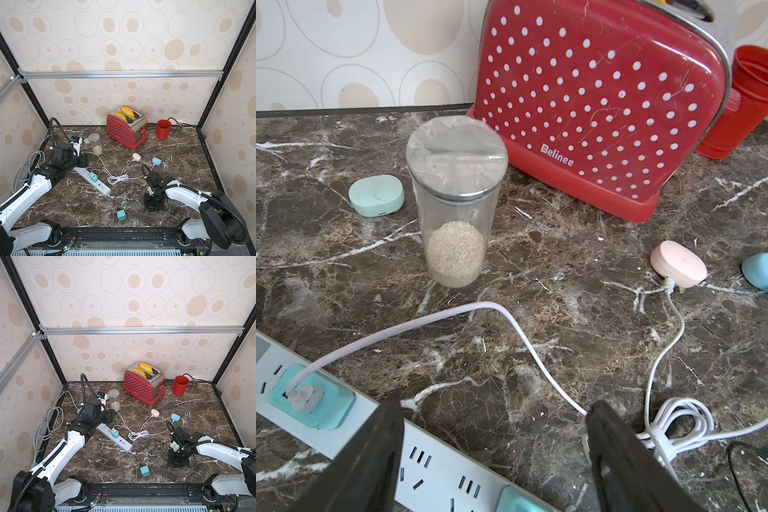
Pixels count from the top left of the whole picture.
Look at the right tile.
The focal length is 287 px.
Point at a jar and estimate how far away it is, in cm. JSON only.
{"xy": [456, 208], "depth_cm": 19.0}
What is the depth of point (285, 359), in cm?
23.5
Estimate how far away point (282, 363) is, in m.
0.23
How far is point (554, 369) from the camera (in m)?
0.29
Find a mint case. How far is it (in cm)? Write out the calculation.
Pixel: (376, 195)
Opposite edges: (350, 201), (403, 191)
Size in pixels = √((403 - 350)² + (201 - 191)²) = 54 px
Actual size ≈ 5.9 cm
Depth = focal length · actual size / size in pixels = 287 · 5.9 / 54 = 31.4 cm
